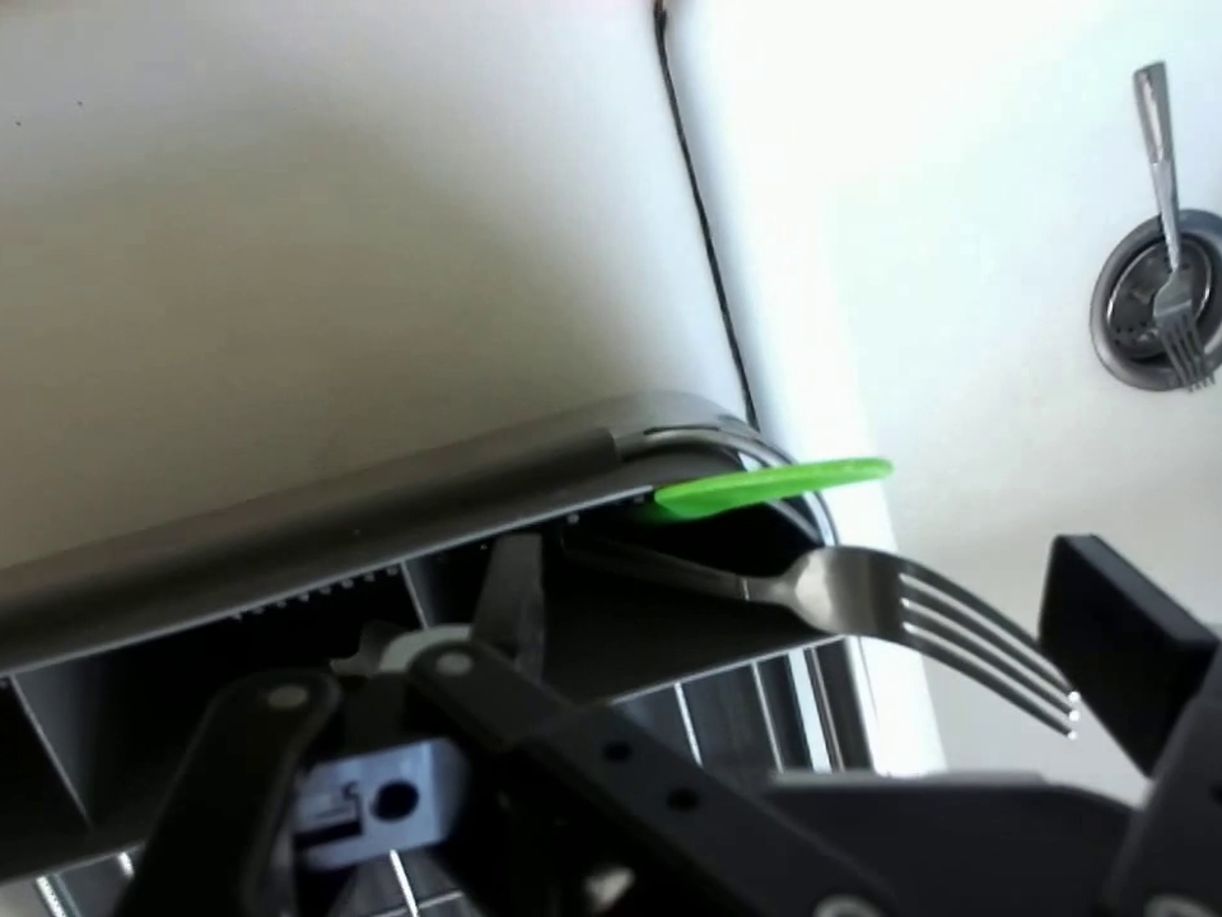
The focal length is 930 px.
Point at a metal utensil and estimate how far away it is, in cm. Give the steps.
Position in the image: (1176, 297)
Edges: (1139, 69), (1189, 388)
Size in pixels = sqrt((1189 - 1139)**2 + (388 - 69)**2) = 323 px
Physical size ~ 20.5 cm
Distance = focal length * physical size / size in pixels = 930 * 20.5 / 323 = 59.0 cm
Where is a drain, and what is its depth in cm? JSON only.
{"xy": [1216, 256], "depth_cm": 58.8}
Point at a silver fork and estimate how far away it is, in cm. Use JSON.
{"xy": [859, 590], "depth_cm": 22.1}
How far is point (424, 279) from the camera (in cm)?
35.3
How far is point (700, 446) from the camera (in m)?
0.240
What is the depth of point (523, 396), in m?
0.366
